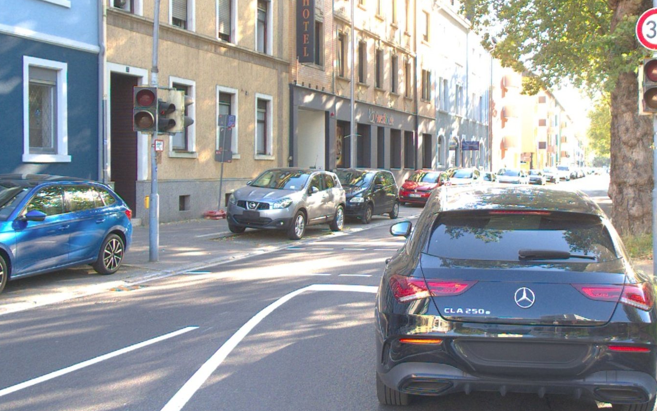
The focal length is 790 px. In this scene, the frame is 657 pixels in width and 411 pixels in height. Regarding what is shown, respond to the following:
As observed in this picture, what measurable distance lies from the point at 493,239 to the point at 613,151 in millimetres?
12820

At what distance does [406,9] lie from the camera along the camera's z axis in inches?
1704

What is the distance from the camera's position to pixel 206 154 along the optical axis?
2357cm

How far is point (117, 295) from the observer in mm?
10965

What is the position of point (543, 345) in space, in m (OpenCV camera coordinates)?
(1.17, 0.72, 4.22)

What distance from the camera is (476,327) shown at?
4.30 meters

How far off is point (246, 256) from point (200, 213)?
779 centimetres

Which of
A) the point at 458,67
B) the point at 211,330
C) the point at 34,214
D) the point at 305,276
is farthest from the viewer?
the point at 458,67

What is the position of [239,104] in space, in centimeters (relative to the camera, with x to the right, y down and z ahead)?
(-284, -308, 2537)

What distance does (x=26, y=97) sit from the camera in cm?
1695

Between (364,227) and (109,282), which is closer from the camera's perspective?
(109,282)

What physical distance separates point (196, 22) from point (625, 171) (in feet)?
42.5

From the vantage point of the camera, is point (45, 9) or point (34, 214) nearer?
point (34, 214)

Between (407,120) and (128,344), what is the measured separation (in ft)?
118

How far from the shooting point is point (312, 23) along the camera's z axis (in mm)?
28884

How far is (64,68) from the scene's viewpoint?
18.0 meters

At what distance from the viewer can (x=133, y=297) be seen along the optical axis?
35.5ft

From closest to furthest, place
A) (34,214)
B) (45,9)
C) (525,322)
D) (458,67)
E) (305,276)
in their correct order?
(525,322) < (34,214) < (305,276) < (45,9) < (458,67)

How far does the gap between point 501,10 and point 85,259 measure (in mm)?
23032

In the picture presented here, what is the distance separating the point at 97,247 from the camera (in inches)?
490

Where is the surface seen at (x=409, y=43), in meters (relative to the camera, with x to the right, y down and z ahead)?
(4.48, -8.59, 43.26)

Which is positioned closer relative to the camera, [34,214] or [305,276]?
[34,214]

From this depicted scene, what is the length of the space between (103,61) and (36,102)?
190 cm
